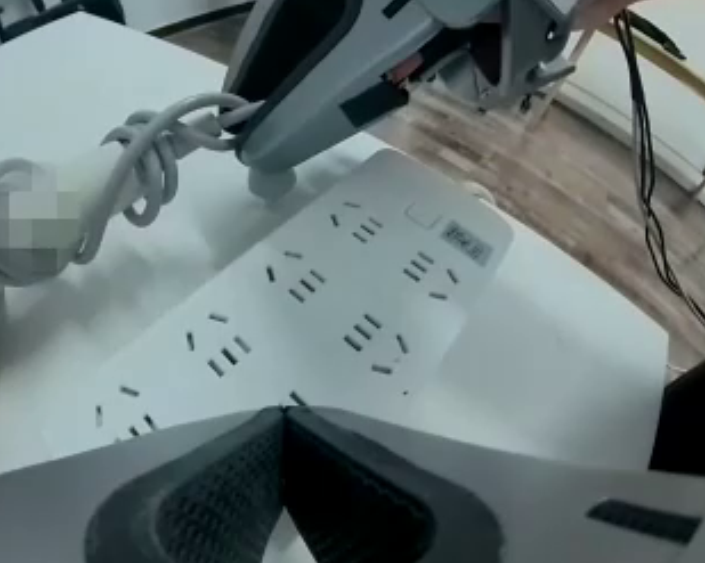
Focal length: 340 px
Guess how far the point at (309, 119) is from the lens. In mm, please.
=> Roughly 123 mm
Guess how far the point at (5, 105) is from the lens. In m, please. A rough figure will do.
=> Roughly 0.21 m
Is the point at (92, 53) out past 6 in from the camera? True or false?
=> True
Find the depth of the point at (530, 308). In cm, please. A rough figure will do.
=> Roughly 23 cm
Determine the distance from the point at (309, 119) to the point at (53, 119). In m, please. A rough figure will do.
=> Roughly 0.27 m
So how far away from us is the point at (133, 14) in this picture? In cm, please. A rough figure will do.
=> Roughly 155 cm
